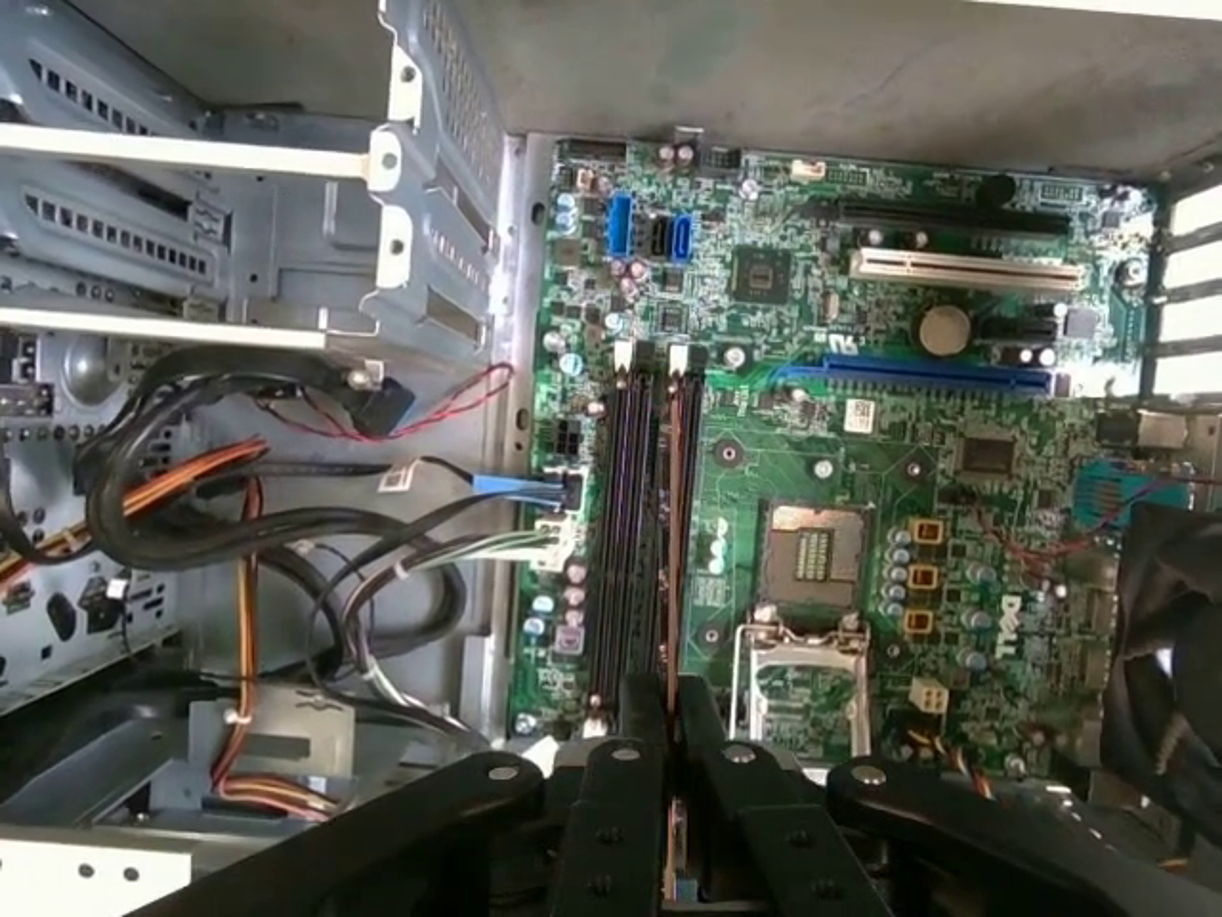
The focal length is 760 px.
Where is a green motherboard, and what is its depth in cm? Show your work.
Location: (909, 339)
Endpoints: (536, 437), (1129, 489)
Apparent size = sqrt((1129 - 536)**2 + (489 - 437)**2) = 595 px
Real size ~ 23.4 cm
Depth = focal length * real size / apparent size = 760 * 23.4 / 595 = 29.9 cm
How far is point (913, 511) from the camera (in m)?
0.306
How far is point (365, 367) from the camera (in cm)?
24.6
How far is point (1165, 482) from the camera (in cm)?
27.8
